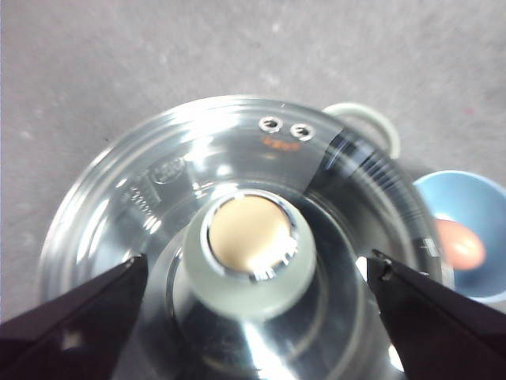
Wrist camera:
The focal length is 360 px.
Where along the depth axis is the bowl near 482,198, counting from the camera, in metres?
0.340

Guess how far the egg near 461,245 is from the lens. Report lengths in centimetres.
32.7

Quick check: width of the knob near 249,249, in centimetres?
3.8

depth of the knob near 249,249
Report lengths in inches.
6.4

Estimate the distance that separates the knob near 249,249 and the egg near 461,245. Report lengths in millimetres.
249

